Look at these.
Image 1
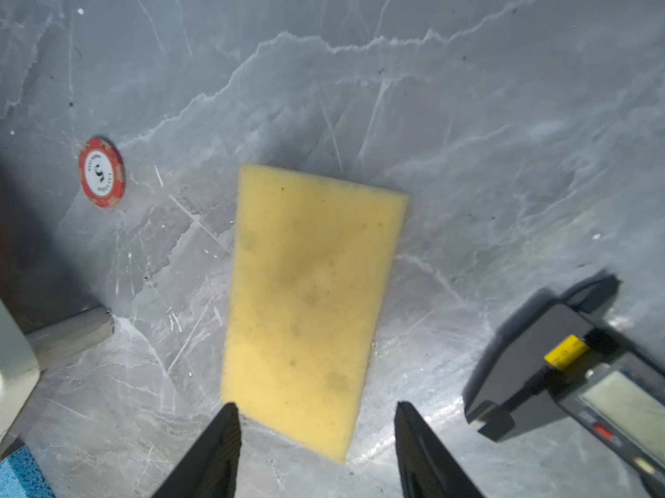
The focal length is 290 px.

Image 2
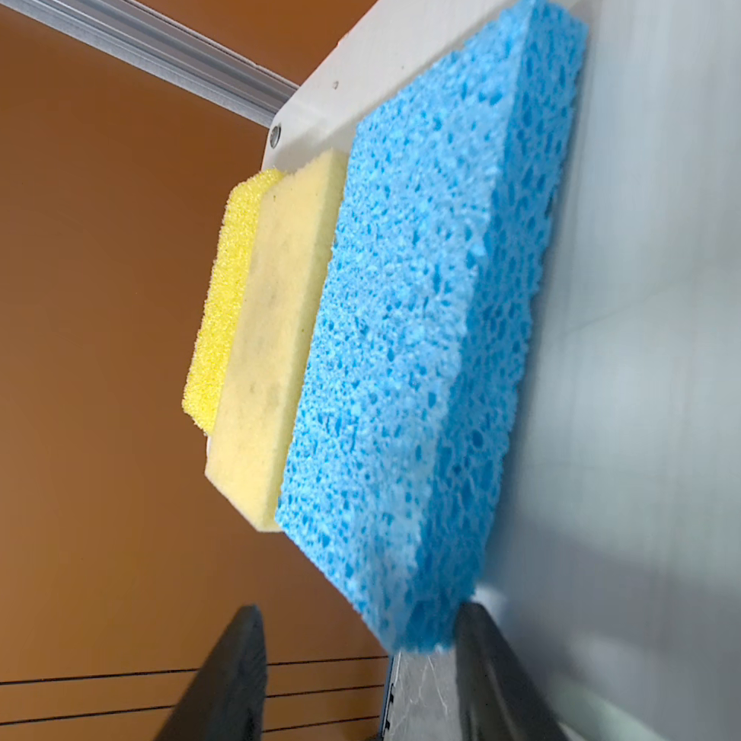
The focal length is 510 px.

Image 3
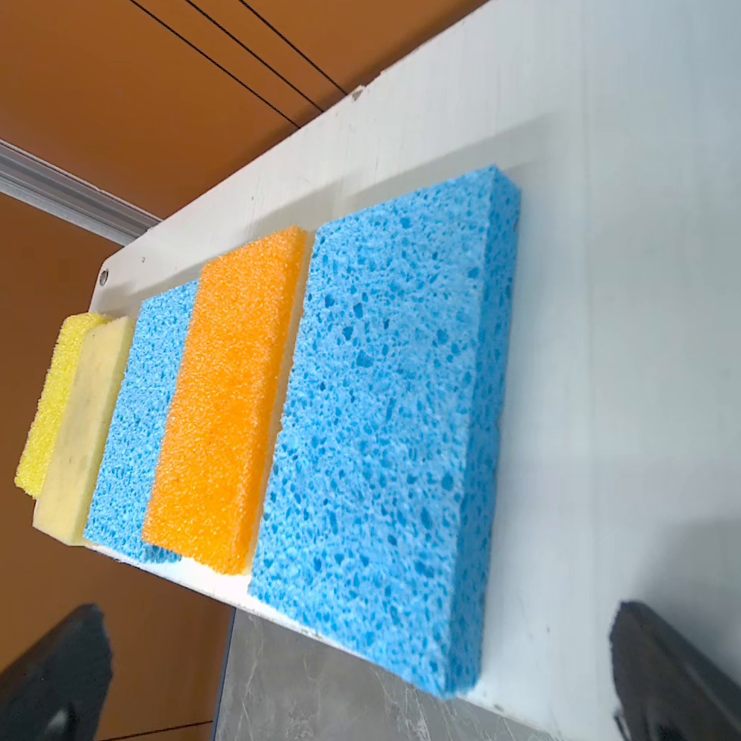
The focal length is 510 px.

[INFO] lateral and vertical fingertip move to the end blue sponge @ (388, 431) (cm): right by 1.0, up by 0.4
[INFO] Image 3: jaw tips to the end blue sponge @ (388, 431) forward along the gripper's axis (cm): 5.0
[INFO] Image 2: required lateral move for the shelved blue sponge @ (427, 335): right
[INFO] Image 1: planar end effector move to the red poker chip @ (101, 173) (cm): left by 13.3, up by 4.6
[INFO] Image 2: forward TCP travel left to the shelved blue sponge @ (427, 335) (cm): 3.6
